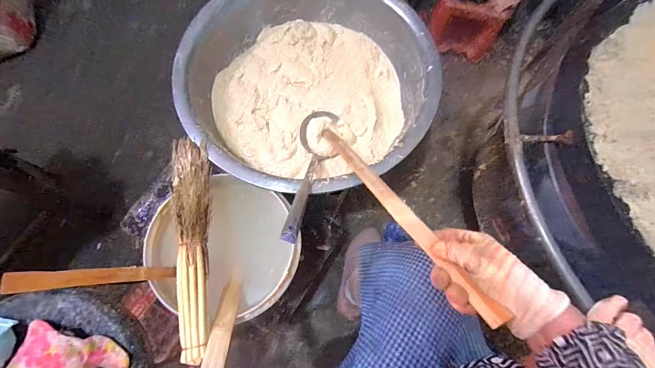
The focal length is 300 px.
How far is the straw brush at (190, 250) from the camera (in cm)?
48.9
